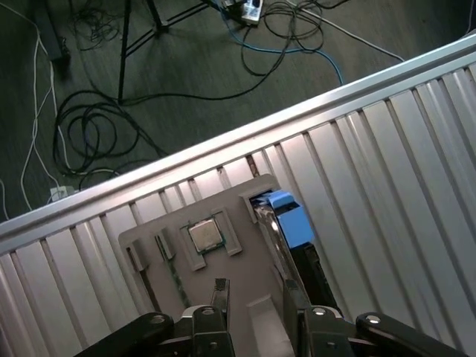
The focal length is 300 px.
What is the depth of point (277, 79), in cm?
122.9
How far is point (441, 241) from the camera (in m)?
0.381
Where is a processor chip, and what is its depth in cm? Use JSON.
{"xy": [205, 234], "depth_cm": 35.2}
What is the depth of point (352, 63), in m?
1.249
